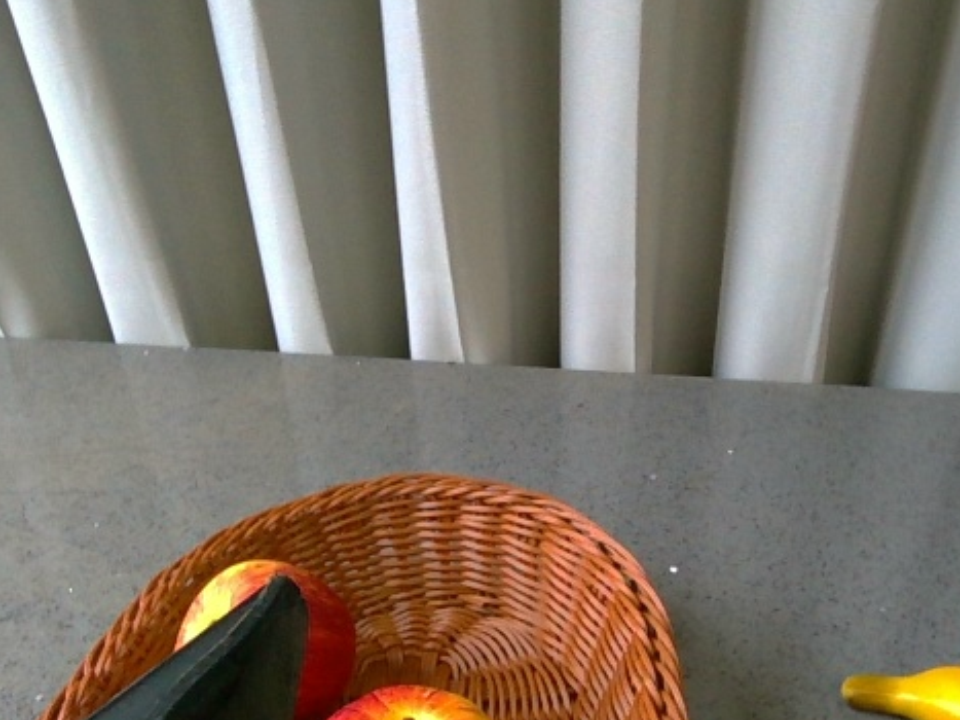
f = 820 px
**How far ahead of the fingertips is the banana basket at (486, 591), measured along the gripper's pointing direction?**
24.9 centimeters

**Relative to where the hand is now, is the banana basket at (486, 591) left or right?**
left

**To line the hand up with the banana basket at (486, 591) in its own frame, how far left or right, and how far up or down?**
4.4 centimeters to the left; 21.2 centimeters down

